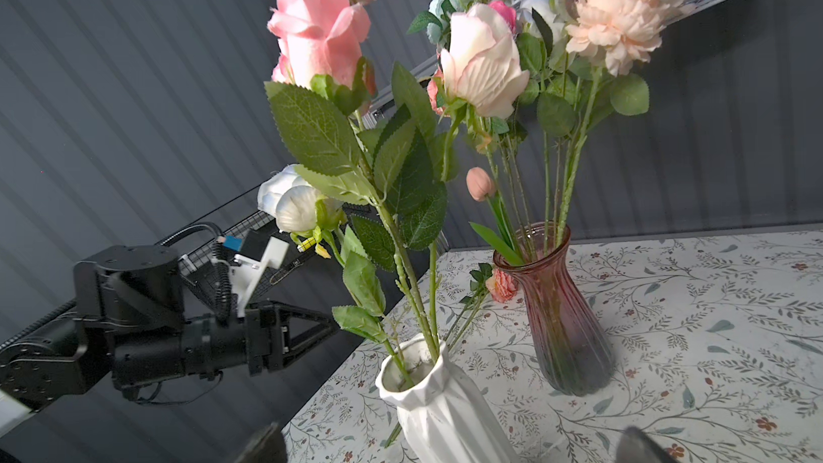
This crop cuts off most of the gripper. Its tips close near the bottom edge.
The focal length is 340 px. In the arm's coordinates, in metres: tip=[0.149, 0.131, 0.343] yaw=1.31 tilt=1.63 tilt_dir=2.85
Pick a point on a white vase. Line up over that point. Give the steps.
White vase: pixel (449, 422)
Where the gripper would land: below the image
Error right in the image ≈ -0.065 m
Error up in the image ≈ 0.143 m
Image right, in the arm's axes = (cos(yaw), sin(yaw)) = (cos(1.31), sin(1.31)) = (0.258, 0.966)
Image up, in the arm's axes = (-sin(yaw), cos(yaw)) = (-0.966, 0.258)
Move = error right * image right + error up * image up = -0.065 * (0.258, 0.966) + 0.143 * (-0.966, 0.258) = (-0.155, -0.026) m
New position = tip + move = (0.149, 0.131) + (-0.155, -0.026) = (-0.006, 0.105) m
Distance to move = sqrt((-0.155)^2 + (-0.026)^2) = 0.157 m
Lined up to begin with (within 0.02 m)? 0.157 >= 0.02, so no
